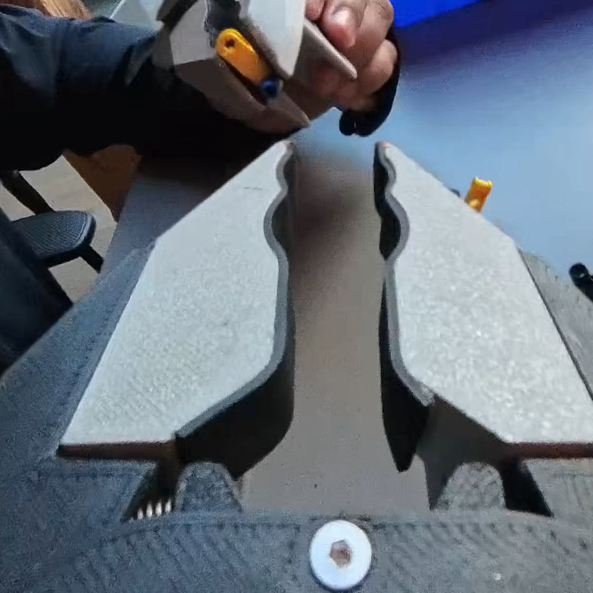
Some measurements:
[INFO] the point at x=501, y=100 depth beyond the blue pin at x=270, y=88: 0.146 m.
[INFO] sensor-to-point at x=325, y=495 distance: 0.205 m.
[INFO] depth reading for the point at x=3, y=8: 0.408 m.
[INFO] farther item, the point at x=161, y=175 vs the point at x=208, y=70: The point at x=161, y=175.
